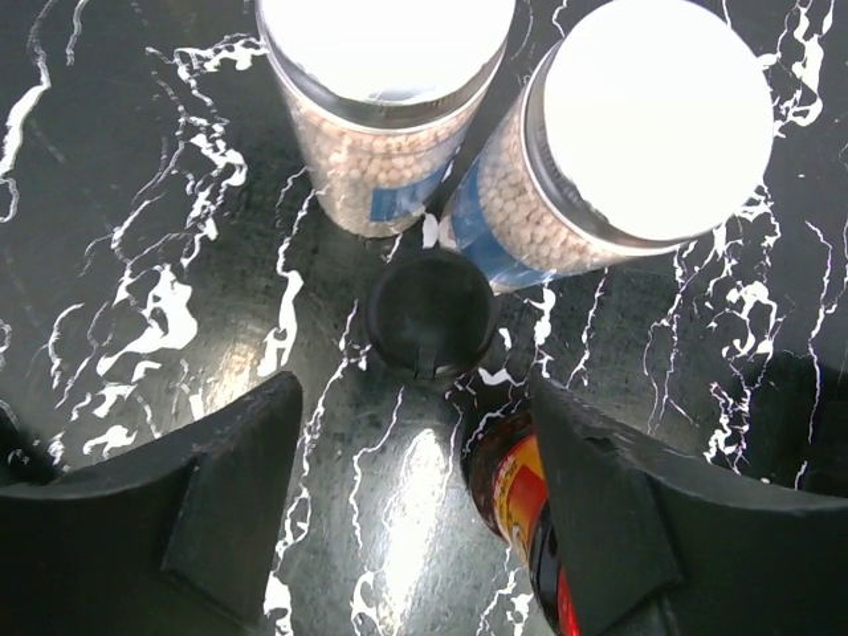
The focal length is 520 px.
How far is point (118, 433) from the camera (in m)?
0.241
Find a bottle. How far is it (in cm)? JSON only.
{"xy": [631, 145], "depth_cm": 11.4}
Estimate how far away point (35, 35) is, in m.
0.239
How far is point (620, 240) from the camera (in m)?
0.122
